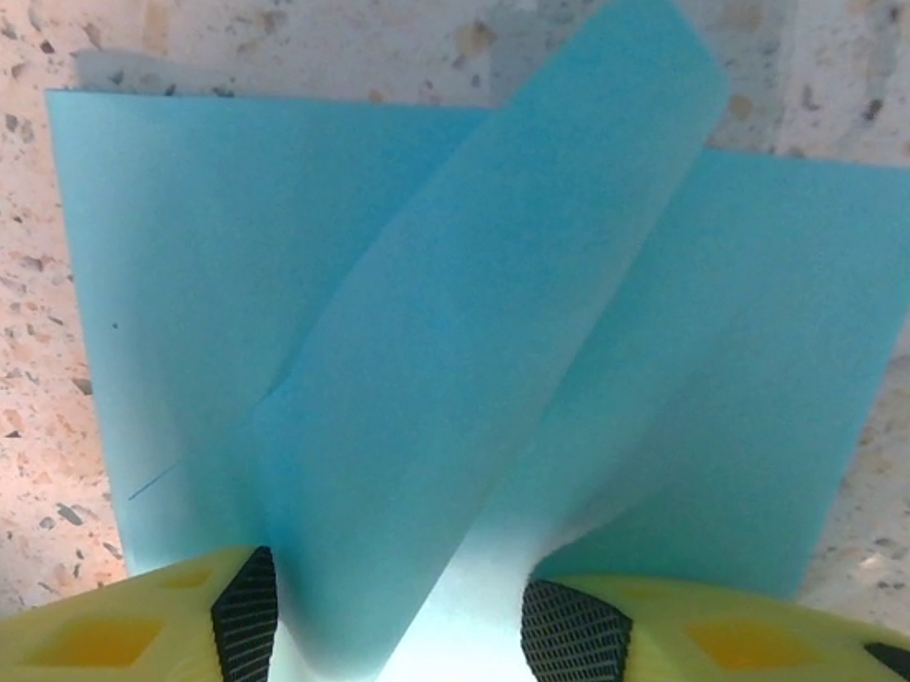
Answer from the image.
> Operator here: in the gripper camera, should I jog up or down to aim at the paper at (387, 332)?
up
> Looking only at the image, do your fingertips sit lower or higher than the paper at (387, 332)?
lower
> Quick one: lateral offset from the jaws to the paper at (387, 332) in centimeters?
left 0.4 cm
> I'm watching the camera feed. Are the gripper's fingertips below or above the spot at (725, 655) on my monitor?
above
